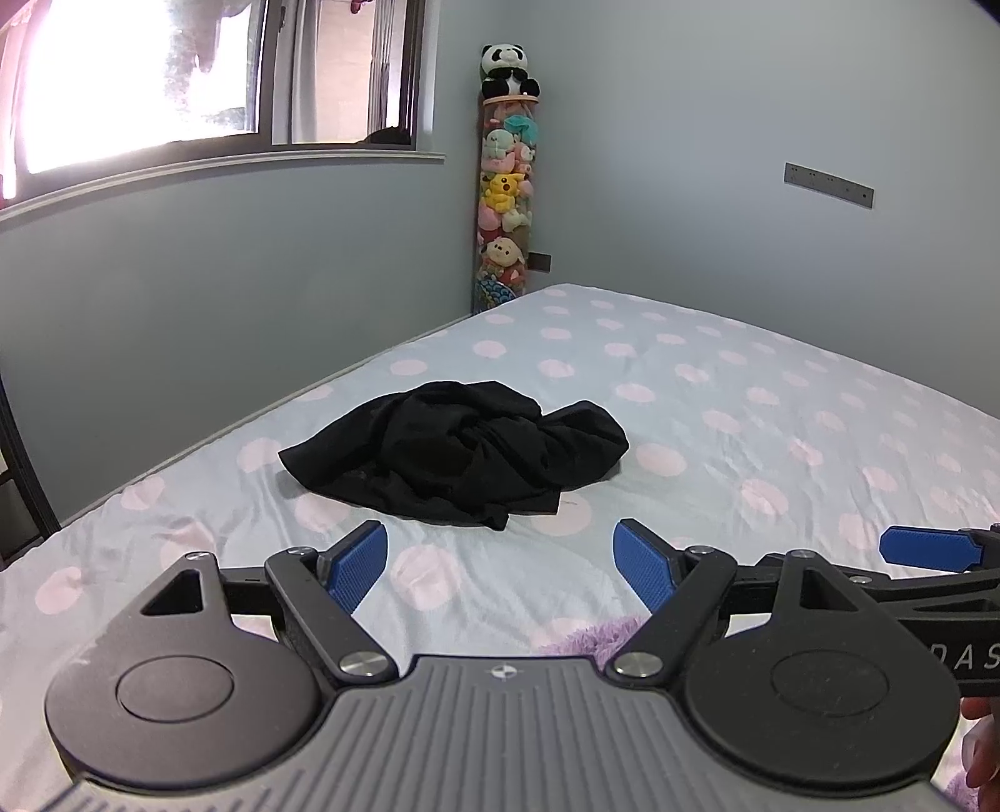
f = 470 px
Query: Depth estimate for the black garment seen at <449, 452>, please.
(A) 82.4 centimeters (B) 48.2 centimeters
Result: B
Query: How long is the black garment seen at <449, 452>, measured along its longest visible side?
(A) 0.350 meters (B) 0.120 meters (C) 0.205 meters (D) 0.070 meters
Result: A
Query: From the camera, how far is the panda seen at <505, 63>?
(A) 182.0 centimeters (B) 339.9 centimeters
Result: A
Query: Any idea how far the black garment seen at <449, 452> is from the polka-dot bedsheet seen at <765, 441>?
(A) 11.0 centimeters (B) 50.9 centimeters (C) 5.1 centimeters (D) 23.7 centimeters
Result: B
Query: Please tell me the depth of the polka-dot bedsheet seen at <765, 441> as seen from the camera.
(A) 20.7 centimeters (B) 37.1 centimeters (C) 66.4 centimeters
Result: C
